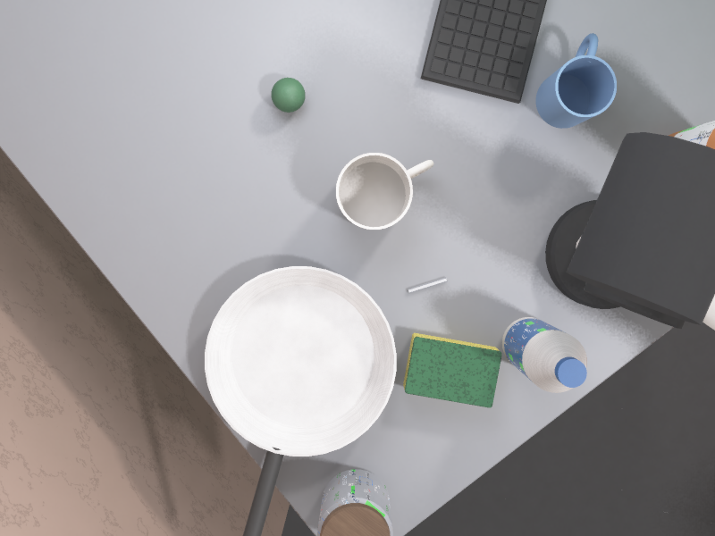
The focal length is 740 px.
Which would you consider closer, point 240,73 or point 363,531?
point 363,531

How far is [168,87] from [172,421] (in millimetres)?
646

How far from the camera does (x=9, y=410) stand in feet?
3.023

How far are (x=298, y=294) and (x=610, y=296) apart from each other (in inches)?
15.57

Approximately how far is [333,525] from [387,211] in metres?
0.389

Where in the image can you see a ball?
(288, 95)

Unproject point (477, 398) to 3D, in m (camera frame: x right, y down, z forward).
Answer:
(0.151, 0.165, 0.932)

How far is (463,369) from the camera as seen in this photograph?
0.930 m

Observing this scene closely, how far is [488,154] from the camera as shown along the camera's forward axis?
3.131 ft

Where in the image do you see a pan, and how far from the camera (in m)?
[298,367], 0.966 m

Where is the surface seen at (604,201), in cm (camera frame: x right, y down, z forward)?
(18.6, -5.0, 55.8)

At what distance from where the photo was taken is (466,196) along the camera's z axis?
95.7 centimetres

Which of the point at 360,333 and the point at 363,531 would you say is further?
the point at 360,333

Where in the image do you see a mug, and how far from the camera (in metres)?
(577, 88), 0.945 metres

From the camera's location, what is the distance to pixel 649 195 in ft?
1.723

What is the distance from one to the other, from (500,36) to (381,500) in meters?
0.594

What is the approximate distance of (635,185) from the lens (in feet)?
1.757

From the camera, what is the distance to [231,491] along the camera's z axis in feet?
4.426

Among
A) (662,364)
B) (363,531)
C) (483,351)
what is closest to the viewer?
(363,531)

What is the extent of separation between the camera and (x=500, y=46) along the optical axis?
93.0 cm
